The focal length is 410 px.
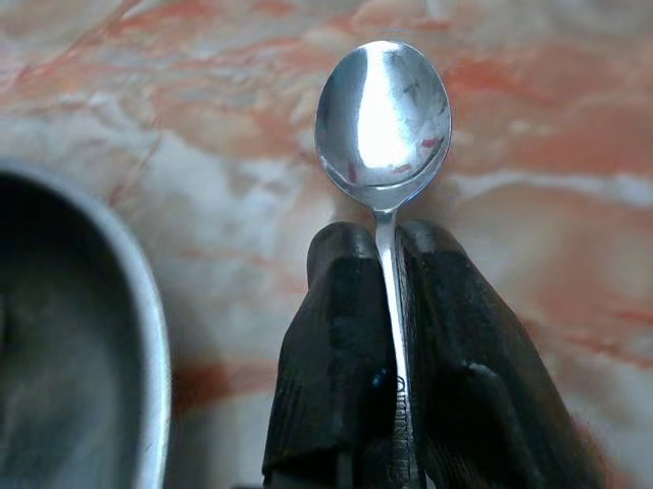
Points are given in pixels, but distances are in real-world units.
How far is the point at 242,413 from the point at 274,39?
179 millimetres

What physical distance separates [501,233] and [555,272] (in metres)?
0.02

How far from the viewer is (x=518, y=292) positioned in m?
0.12

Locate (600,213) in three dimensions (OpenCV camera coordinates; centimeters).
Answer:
(9.1, -0.9, 13.5)

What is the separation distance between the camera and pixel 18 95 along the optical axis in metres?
0.20

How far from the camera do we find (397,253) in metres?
0.10

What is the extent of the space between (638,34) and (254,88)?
0.17 metres

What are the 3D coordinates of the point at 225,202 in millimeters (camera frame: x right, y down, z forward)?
(-37, -14, 151)

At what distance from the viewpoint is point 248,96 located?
0.18m

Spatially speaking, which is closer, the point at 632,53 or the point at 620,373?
the point at 620,373

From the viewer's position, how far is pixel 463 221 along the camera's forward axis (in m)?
0.14

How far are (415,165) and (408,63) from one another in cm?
3.2

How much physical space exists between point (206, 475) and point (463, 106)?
0.16 meters

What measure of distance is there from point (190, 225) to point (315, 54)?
108 millimetres

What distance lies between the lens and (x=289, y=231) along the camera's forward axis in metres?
0.14

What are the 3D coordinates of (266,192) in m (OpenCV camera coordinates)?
(-0.022, -0.018, 0.151)

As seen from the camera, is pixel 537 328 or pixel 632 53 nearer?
pixel 537 328

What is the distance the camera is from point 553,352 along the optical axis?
111 millimetres

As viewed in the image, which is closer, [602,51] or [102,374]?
[102,374]

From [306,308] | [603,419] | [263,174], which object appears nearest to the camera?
[306,308]

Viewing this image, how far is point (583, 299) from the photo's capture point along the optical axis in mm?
119

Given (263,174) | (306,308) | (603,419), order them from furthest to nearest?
(263,174) → (603,419) → (306,308)

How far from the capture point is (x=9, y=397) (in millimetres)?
114
